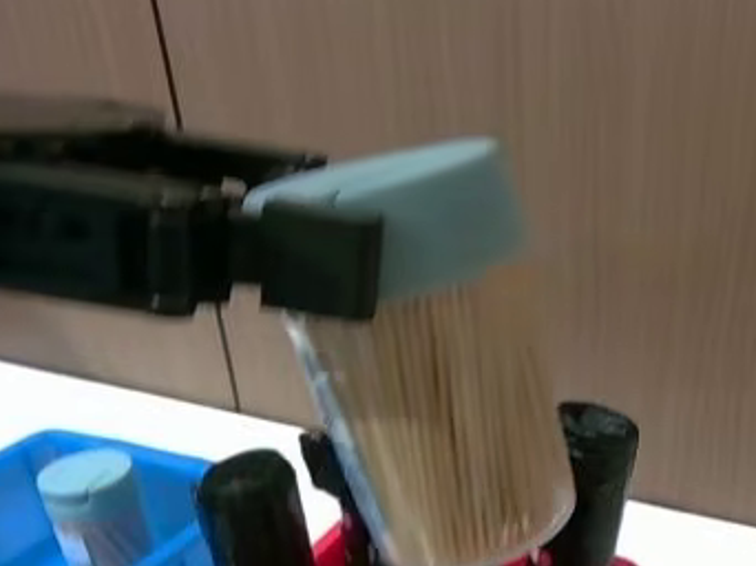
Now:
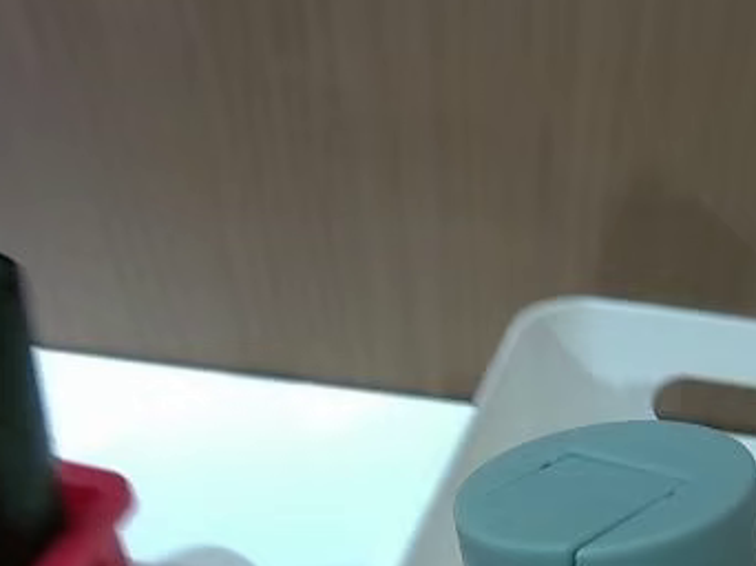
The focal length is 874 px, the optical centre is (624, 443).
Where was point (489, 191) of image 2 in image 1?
out of view
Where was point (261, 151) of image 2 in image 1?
[706, 346]
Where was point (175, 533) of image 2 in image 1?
out of view
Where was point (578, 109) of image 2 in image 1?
out of view
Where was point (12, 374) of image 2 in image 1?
[622, 488]
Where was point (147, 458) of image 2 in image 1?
hidden
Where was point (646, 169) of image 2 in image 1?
out of view
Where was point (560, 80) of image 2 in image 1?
out of view
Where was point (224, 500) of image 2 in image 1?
out of view
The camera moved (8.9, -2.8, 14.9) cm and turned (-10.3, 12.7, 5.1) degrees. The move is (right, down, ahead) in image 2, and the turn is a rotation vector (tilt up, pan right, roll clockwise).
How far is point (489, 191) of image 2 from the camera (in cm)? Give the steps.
Match in image 1: out of view, so can't triangulate
Estimated depth ≈ 41.6 cm
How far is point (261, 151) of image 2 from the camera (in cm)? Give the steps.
Match in image 1: (706, 346)
Lens distortion: small
With the camera's turn undone = (706, 346) rotated by (10.3, -12.7, -5.1) degrees = (494, 182)
Shift in x = 494 - 261 = 233 px
Pixels from centre = 494 - 624 = -130 px
Depth = (focal length * move right - pixels from centre * move ahead) / shift = (874 * 8.9 - (-130) * 14.9) / 233 = (7778.6 - (-1937)) / 233 = 9715.6 / 233 = 41.7 cm
